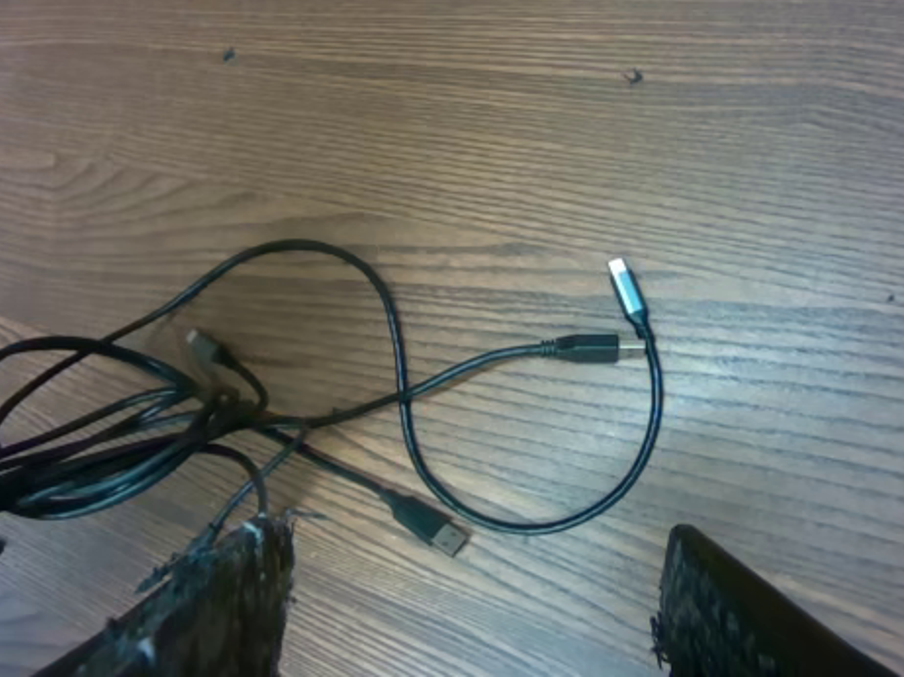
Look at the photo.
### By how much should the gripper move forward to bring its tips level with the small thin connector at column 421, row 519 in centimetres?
17.1 centimeters.

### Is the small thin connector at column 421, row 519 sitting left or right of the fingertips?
Left.

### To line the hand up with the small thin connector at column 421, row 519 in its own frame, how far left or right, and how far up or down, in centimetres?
3.2 centimeters to the left, 14.7 centimeters down.

